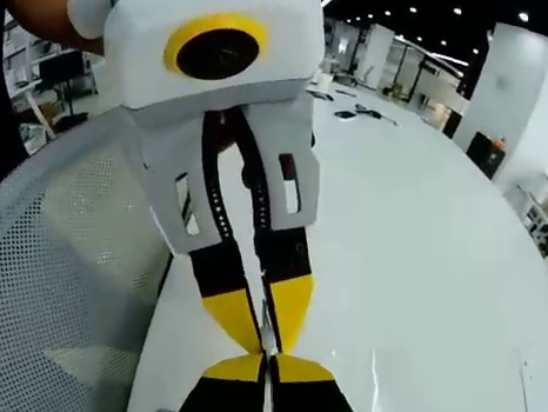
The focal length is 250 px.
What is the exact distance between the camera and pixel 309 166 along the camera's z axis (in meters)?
0.11

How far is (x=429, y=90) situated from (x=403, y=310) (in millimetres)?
6185

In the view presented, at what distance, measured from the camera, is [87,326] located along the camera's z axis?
0.15 m

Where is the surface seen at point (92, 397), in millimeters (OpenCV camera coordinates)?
(-154, 155, 117)

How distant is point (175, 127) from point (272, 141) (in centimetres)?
4.3

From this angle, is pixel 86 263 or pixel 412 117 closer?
pixel 86 263

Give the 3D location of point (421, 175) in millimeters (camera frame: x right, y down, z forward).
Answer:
(411, -94, 603)

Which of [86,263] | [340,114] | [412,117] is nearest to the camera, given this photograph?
[86,263]

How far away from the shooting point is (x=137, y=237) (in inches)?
9.67

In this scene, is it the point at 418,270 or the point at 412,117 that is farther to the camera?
the point at 412,117

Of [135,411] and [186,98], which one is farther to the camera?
[135,411]

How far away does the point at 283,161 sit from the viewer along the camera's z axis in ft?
0.37

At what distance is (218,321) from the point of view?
0.374 ft

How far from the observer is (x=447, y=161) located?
0.83 meters

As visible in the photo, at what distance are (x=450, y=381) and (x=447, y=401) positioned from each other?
29mm

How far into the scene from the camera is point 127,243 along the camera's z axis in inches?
9.08

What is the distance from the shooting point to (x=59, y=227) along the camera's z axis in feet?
0.51

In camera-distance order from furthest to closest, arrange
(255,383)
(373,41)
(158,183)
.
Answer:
(373,41) → (158,183) → (255,383)

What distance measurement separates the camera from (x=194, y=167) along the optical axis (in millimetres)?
104

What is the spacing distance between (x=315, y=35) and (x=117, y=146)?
0.25 metres

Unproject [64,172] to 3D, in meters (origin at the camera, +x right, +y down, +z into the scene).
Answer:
(-0.188, -0.037, 0.163)

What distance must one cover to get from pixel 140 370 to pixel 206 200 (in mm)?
171

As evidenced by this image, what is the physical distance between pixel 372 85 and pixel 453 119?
3548 millimetres
